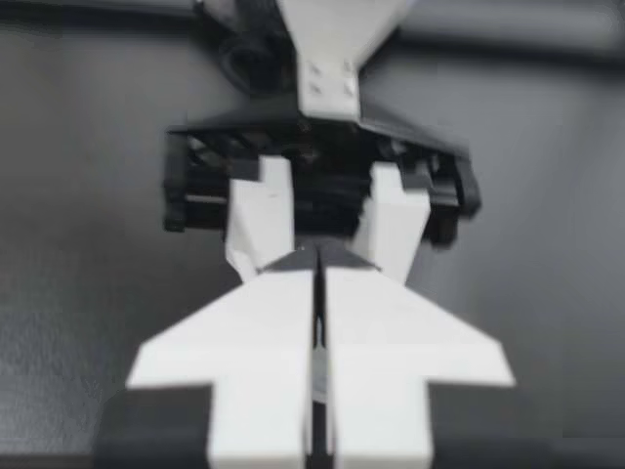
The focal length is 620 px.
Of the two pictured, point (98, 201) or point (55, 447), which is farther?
point (98, 201)

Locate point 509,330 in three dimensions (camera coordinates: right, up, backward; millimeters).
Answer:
(118, -52, -369)

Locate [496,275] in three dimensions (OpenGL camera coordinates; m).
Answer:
(0.119, -0.020, -0.398)

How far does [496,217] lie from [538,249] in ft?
0.118

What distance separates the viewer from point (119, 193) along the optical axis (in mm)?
416

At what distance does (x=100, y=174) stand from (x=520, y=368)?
0.298 metres

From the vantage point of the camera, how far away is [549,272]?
1.313 ft

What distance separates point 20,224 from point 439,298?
267mm

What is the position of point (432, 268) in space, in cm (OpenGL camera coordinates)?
(7.8, -1.6, -39.7)

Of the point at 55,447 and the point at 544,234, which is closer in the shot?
the point at 55,447

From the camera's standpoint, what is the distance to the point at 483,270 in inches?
15.72

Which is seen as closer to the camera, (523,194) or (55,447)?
(55,447)

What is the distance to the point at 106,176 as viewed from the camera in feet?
1.395

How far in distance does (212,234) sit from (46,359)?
0.123 metres

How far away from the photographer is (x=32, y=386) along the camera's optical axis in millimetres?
320

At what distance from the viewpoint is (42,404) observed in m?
0.314

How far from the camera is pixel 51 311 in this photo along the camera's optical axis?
0.352 m

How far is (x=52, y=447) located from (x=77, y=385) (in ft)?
0.110

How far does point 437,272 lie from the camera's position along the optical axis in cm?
39.5

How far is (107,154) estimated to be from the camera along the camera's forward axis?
438 mm
